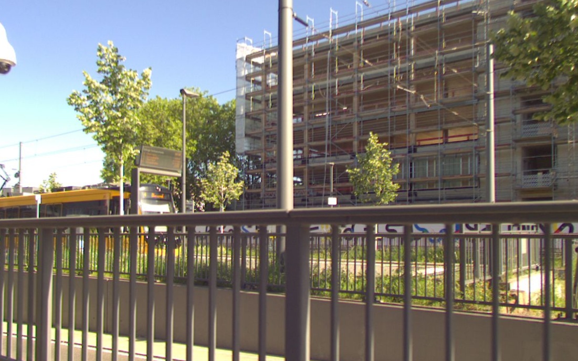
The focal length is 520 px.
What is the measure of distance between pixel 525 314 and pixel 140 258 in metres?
9.15

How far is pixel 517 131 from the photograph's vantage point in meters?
42.7

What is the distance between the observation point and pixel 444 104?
44861 mm

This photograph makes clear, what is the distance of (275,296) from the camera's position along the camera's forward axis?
864 centimetres

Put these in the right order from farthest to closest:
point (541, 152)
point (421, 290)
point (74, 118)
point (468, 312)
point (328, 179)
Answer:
point (328, 179) > point (541, 152) > point (74, 118) > point (421, 290) > point (468, 312)

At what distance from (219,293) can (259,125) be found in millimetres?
48223

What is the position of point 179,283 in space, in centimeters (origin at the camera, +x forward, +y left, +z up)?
(1049, 226, -206)

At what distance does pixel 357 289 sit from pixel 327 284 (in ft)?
1.84

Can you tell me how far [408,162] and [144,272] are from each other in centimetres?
3836

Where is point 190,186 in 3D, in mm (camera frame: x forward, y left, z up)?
(61806, 11839, -603)

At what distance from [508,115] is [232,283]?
3817 cm

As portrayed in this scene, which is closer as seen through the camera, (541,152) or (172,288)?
(172,288)

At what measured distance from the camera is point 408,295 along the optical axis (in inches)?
296

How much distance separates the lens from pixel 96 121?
13695mm

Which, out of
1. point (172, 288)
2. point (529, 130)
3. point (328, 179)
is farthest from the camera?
point (328, 179)

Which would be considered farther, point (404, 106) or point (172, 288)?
point (404, 106)

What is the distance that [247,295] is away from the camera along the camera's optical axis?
886 centimetres

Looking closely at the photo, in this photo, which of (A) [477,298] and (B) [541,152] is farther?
(B) [541,152]

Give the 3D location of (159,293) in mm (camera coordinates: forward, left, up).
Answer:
(10095, 2588, -2191)

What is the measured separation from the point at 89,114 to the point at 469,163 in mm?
36401

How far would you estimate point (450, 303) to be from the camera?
762cm

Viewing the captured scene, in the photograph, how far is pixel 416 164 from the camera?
46.6 m

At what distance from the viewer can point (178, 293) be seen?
983 centimetres
